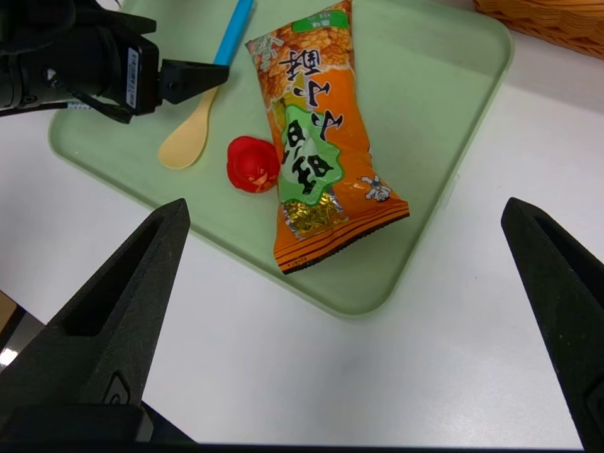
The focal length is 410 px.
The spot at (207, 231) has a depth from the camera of 35.9 cm.
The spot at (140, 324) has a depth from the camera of 8.6 cm.
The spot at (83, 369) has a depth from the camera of 6.6 cm.
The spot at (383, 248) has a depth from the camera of 31.7 cm.
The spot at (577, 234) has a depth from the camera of 28.5 cm.
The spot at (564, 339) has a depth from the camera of 8.6 cm.
